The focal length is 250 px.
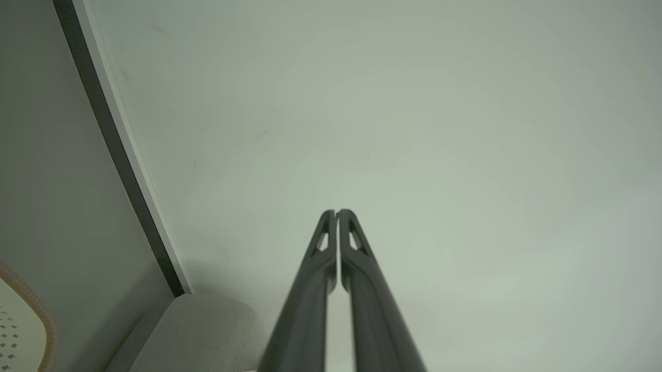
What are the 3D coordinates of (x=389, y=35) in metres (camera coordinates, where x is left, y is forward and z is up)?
(-0.110, 0.466, 0.308)

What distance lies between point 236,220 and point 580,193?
886mm

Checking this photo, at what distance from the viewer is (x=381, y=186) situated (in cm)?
61.9

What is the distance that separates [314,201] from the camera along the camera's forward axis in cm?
64.0

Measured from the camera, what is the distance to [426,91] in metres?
0.513

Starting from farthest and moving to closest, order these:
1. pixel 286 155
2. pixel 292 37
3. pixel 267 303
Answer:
pixel 267 303 → pixel 286 155 → pixel 292 37

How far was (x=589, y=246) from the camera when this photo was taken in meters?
0.677

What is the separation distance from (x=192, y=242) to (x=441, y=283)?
2.480 ft

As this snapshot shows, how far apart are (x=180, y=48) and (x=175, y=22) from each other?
0.044 meters

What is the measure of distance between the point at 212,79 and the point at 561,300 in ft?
3.888

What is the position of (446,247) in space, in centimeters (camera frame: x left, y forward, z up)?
(-32.8, 71.0, -14.0)

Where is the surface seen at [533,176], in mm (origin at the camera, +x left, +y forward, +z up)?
(-493, 597, 53)

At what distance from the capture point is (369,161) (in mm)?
589

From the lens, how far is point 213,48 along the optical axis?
1.555ft

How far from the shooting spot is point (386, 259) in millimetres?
733

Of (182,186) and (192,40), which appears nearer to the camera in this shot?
(192,40)

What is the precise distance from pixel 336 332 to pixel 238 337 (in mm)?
361

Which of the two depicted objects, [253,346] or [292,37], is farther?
[253,346]

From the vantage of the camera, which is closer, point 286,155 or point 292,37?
point 292,37

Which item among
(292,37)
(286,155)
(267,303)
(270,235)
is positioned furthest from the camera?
(267,303)

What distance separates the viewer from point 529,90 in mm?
504

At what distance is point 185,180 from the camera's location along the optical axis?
61.2cm

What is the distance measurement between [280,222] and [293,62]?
38.6 centimetres
